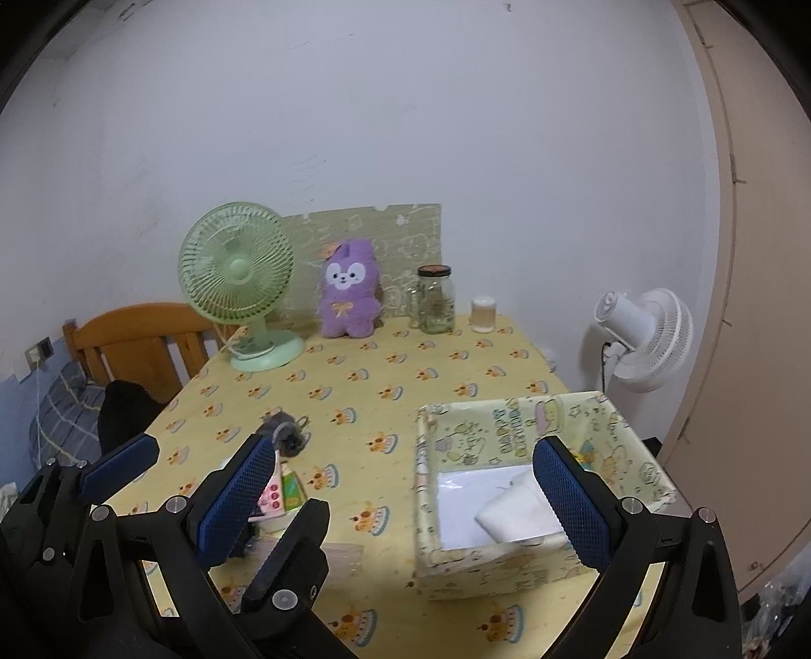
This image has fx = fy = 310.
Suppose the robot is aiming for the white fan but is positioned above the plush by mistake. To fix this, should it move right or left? Right.
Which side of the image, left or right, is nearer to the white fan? Right.
